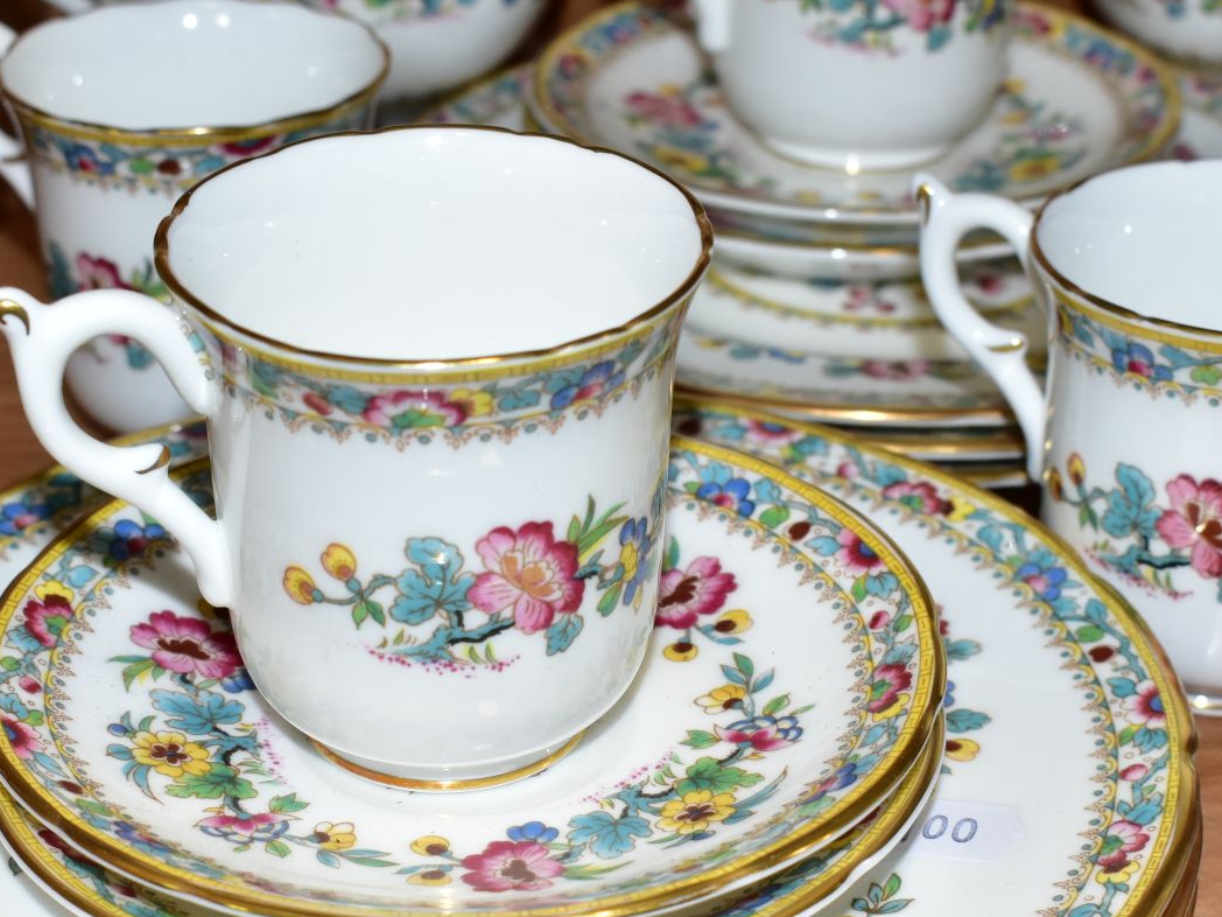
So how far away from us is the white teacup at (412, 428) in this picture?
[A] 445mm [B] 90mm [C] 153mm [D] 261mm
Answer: A
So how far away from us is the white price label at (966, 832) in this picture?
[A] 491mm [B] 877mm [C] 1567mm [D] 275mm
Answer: A
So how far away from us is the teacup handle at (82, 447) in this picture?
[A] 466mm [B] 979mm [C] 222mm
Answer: A
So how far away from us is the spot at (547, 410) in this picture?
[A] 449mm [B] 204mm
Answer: A
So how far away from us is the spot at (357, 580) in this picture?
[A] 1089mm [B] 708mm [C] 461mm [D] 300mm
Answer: C
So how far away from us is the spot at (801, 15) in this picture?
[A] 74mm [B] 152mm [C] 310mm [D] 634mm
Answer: D
